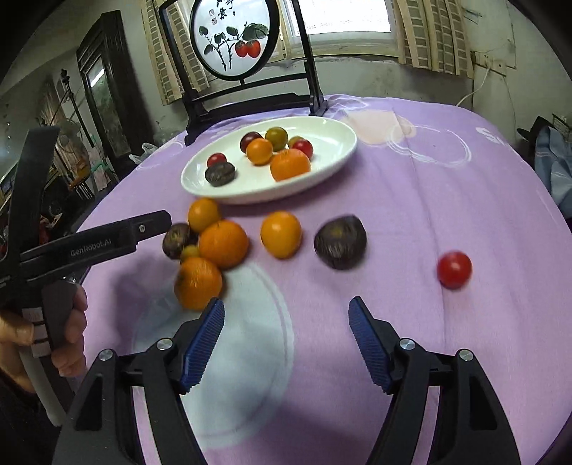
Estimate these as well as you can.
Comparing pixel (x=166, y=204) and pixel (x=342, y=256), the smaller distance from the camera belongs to pixel (x=342, y=256).
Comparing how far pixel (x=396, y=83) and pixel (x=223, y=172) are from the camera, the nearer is pixel (x=223, y=172).
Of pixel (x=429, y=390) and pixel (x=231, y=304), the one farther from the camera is pixel (x=231, y=304).
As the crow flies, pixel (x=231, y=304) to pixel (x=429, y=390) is 6.4 inches.
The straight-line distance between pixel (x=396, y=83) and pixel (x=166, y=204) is 41.9 inches.
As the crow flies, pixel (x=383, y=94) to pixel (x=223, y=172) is 38.4 inches.
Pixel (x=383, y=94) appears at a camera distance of 31.5 inches.
